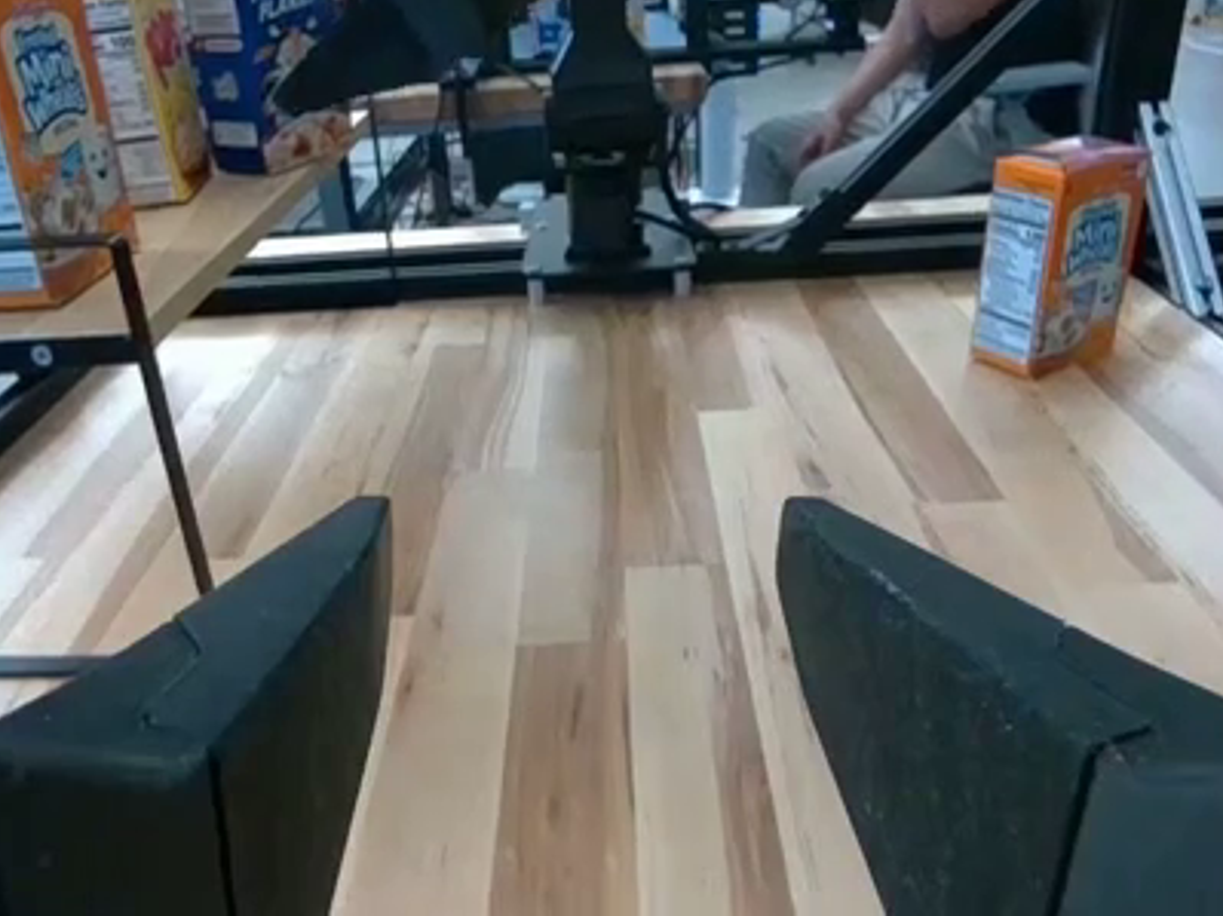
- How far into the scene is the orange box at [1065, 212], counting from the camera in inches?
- 20.3 inches
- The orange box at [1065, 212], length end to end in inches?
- 5.1 inches
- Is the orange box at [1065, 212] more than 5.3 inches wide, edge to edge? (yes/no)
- No
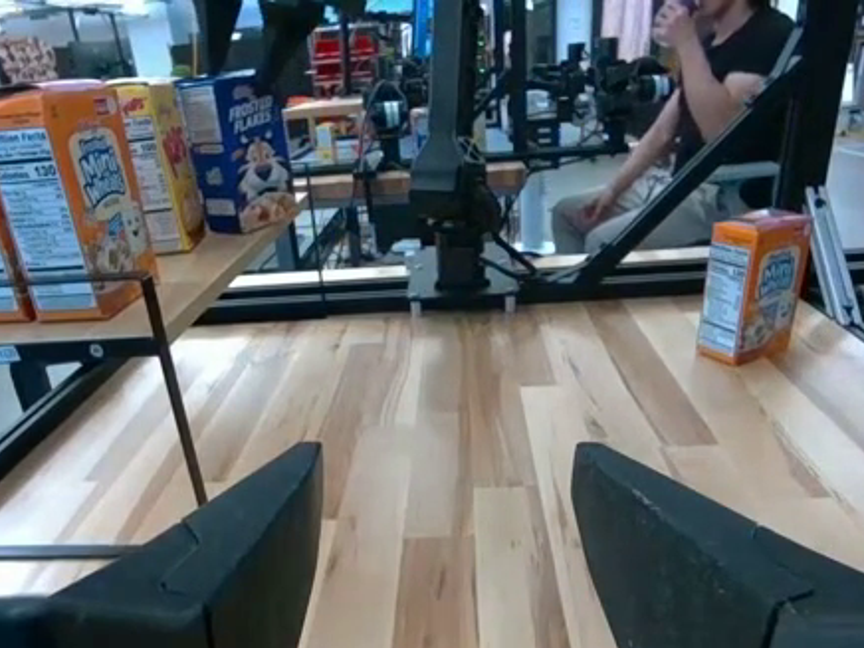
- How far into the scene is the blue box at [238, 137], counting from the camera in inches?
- 20.3 inches
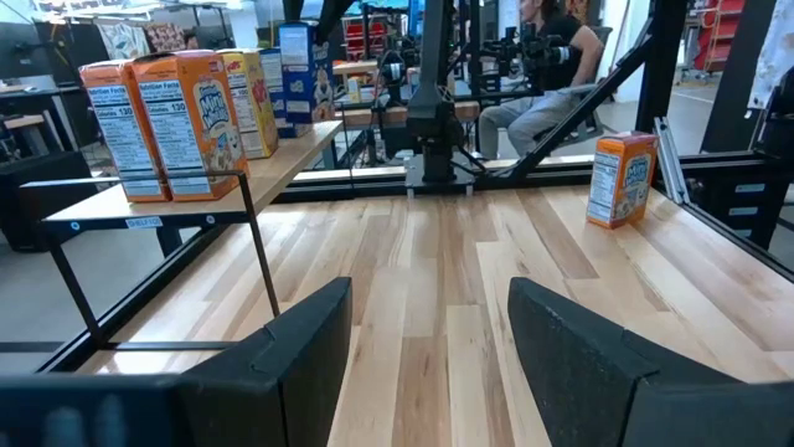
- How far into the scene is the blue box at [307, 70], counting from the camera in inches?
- 21.4 inches
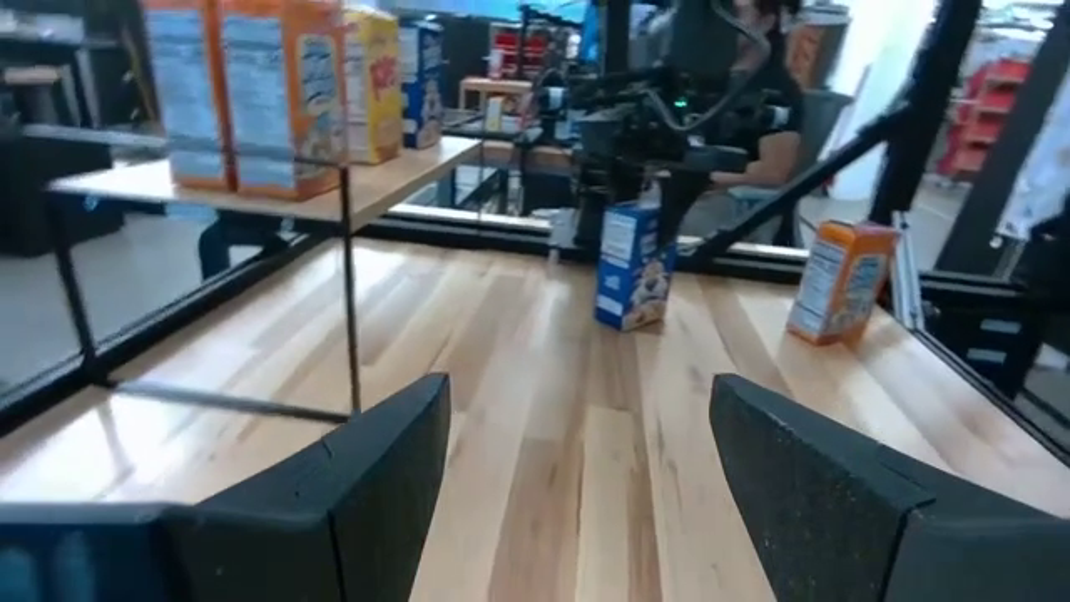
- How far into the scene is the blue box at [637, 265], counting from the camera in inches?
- 20.8 inches
